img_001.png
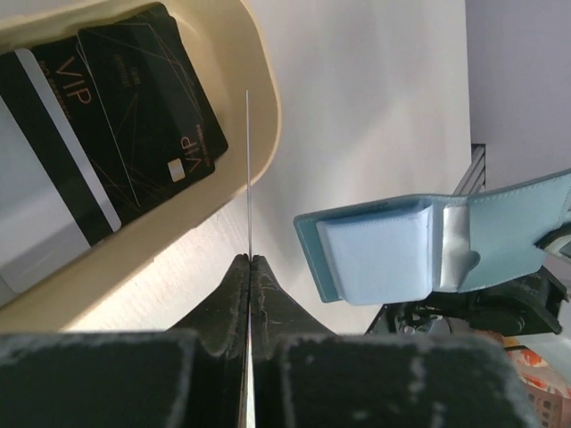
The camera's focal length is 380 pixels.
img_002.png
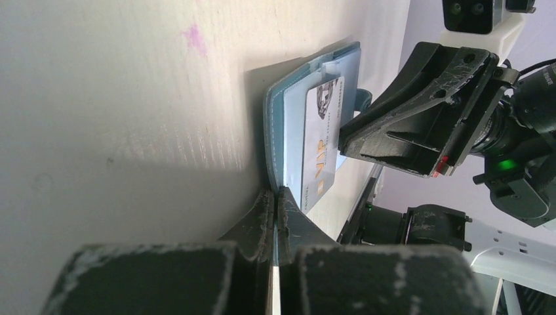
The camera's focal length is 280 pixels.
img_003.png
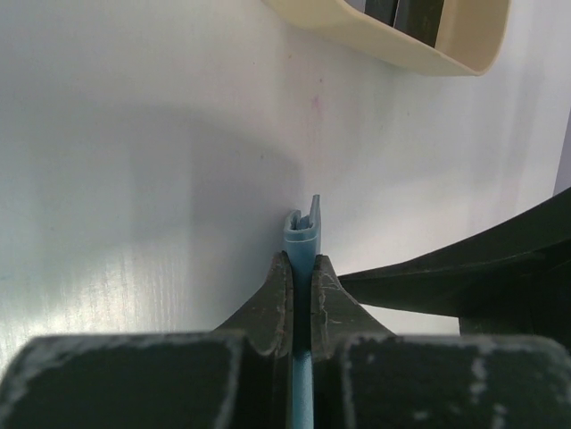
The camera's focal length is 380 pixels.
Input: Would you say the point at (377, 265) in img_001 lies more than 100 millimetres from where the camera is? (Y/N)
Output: Y
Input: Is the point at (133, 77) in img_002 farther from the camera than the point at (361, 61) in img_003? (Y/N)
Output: N
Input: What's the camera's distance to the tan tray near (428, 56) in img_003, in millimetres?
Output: 195
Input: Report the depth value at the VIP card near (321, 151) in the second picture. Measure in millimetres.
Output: 180
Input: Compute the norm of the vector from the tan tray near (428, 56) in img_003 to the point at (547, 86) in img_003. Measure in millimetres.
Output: 385
